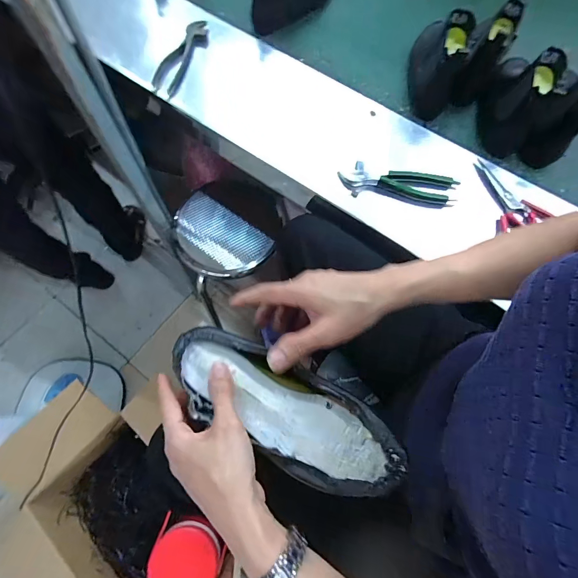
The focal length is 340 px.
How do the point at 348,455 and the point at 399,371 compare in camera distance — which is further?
the point at 399,371

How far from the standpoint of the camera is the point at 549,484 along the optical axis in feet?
0.515

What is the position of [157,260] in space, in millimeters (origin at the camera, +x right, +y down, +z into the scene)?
(-512, -112, 1327)

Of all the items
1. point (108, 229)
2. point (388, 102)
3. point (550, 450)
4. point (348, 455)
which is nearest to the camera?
point (550, 450)

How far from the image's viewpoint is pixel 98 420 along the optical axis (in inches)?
35.71

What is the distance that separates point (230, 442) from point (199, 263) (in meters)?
0.624

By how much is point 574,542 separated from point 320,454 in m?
0.188

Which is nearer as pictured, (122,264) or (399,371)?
(399,371)

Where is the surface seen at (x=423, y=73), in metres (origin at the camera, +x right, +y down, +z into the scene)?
(0.261, -0.420, 0.664)

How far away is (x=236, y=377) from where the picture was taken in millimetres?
323

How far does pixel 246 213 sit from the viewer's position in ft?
3.685

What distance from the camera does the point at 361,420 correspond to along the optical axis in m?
0.313

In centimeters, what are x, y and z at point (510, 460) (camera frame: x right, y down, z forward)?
(11.4, 8.9, 17.7)

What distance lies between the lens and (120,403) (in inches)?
44.06

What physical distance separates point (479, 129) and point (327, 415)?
0.603 meters

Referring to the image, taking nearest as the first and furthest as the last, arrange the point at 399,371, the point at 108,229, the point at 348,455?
the point at 348,455, the point at 399,371, the point at 108,229

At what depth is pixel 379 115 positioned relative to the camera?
0.614 m

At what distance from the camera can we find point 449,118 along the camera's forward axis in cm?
64.2

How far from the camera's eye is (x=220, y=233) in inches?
32.93

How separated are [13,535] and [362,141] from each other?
1430 millimetres

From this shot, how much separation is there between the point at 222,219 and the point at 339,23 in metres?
0.533

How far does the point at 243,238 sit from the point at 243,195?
0.305 m

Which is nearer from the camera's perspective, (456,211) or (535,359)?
(535,359)
